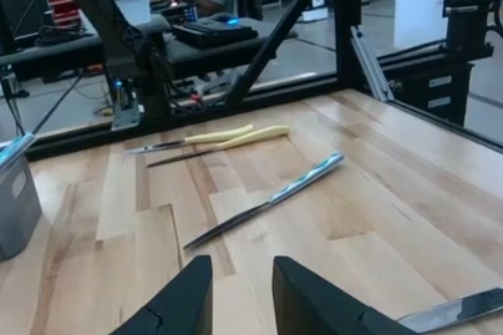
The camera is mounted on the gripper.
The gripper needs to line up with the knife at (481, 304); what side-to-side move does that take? Right 172 millimetres
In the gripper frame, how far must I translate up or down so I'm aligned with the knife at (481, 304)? Down 99 millimetres
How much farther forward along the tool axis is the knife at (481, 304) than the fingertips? Approximately 131 millimetres
